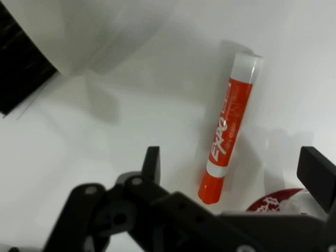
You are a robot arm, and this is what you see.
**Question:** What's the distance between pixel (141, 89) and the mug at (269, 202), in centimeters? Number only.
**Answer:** 13.8

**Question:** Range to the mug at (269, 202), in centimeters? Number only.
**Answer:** 20.8

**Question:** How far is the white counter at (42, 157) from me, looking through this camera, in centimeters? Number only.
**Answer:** 20.7

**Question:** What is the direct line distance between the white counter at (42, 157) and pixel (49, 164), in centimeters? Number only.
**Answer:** 0.8

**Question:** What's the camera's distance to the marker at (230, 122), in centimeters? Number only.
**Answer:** 17.3

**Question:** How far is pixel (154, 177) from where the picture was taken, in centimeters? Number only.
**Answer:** 12.8

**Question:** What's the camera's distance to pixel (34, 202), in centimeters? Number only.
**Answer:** 22.6

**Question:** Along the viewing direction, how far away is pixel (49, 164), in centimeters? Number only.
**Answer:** 20.9

